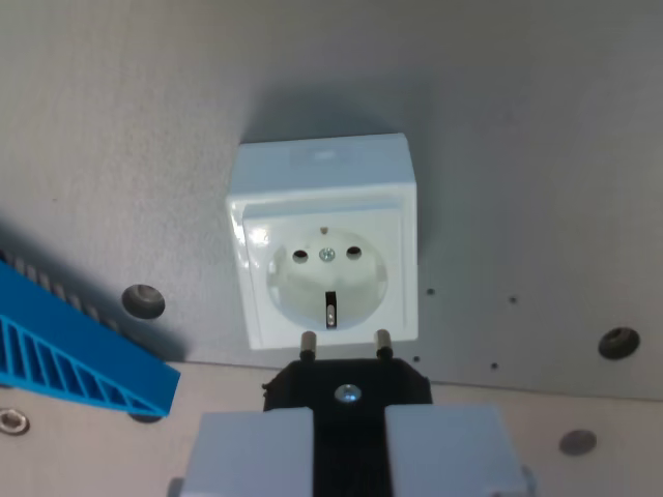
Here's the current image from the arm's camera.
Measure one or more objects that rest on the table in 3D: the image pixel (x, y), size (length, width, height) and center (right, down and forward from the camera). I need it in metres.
white power socket: [324, 233]; [0.061, 0.059, 0.051]; [-0.001, -0.005, 0.227] m

